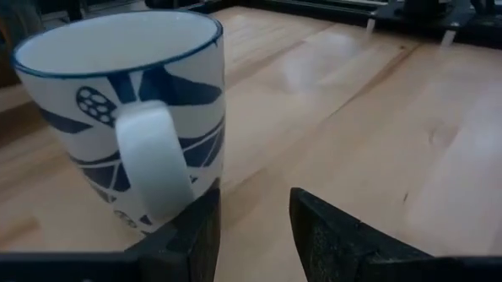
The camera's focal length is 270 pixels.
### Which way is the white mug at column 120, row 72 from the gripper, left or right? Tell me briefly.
To center on the white mug at column 120, row 72, the arm must translate left.

